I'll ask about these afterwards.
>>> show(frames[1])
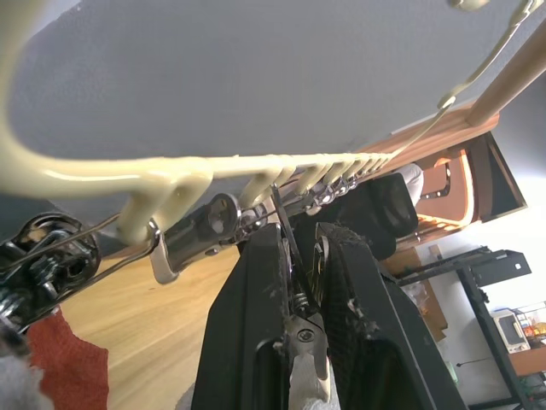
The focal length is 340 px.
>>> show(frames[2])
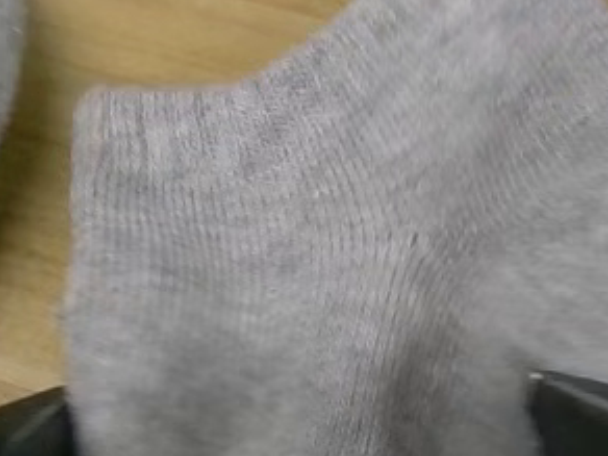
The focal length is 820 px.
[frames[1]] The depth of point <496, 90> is 37.0 cm.
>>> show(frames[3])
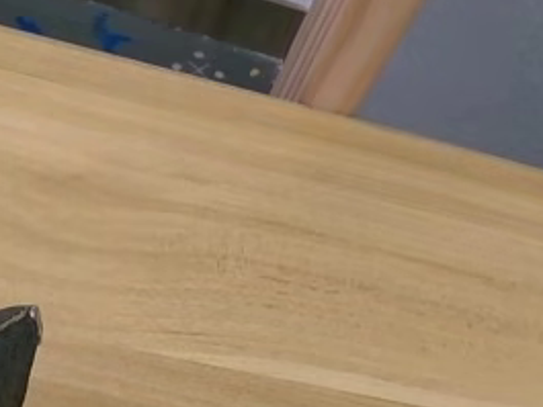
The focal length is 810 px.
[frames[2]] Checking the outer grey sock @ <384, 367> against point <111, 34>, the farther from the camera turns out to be point <111, 34>.
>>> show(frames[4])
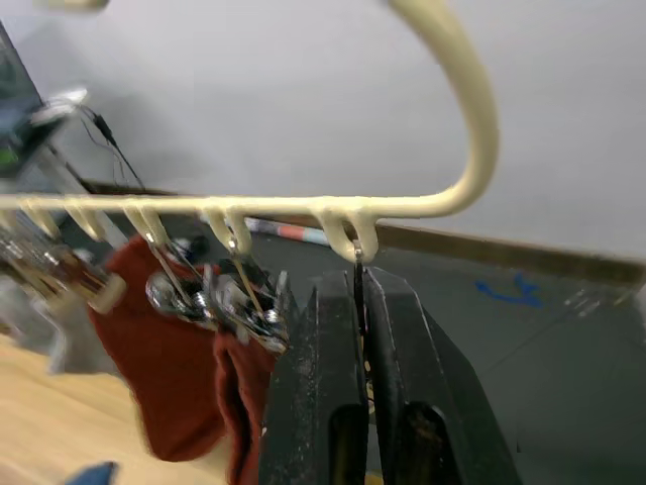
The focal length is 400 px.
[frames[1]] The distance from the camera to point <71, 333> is 27.5 cm.
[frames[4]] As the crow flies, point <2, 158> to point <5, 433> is 75.4 cm.
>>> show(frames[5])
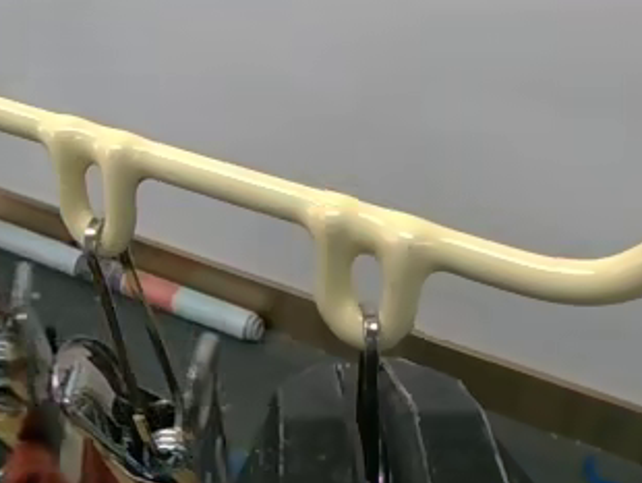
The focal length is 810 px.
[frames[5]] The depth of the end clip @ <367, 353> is 9.8 cm.
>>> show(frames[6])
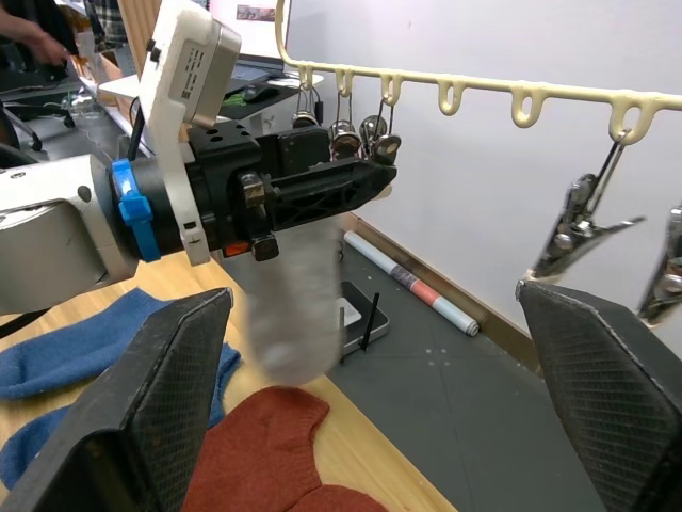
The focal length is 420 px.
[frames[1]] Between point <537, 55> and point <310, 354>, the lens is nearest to point <310, 354>.
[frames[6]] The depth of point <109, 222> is 17.4 cm.
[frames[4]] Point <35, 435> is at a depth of 37.5 cm.
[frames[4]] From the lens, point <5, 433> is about 38.5 cm away.
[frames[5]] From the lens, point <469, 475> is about 7.2 cm away.
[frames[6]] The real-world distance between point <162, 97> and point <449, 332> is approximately 111.9 cm.
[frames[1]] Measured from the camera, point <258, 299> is 6.5 cm away.
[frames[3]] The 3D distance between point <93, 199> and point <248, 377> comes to 6.0 cm.
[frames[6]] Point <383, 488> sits 28.1 cm from the camera.
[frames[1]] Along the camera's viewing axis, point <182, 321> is 41.7 cm out.
